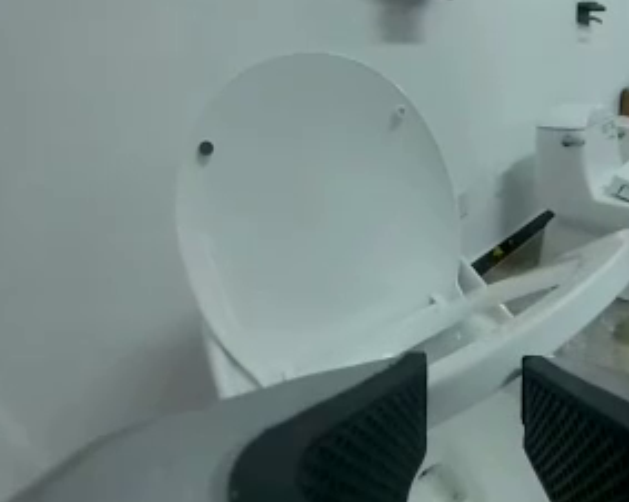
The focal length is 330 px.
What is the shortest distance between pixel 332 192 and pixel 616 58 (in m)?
2.170

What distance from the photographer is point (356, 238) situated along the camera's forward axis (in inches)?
18.78

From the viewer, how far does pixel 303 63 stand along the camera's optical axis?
1.310 ft

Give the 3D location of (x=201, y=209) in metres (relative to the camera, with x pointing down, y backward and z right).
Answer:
(-0.044, -0.412, -0.131)

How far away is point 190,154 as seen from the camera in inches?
15.54

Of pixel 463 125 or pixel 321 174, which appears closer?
pixel 321 174

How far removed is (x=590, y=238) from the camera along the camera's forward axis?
0.904 m

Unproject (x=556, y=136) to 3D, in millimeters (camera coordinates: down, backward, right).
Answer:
(-357, -816, 733)

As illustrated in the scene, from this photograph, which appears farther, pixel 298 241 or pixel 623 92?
pixel 623 92

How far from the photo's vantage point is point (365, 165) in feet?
1.491

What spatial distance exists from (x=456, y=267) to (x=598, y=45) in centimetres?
173.0

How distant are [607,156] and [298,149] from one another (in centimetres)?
109.5

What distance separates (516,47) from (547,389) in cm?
126.2

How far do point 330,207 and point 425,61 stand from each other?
0.604m

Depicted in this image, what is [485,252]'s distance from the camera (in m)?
1.204

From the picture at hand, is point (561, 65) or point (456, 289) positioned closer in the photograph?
point (456, 289)

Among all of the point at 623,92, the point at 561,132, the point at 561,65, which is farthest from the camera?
the point at 623,92

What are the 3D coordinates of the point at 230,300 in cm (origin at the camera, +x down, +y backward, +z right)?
(6.0, -44.2, -10.3)

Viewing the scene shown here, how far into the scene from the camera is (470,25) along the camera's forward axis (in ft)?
2.556

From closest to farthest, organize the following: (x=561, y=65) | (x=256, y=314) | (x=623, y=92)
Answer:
(x=256, y=314) < (x=561, y=65) < (x=623, y=92)

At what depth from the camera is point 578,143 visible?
0.754 meters

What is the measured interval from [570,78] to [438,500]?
165.6 cm

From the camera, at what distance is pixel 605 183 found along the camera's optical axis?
0.792 metres
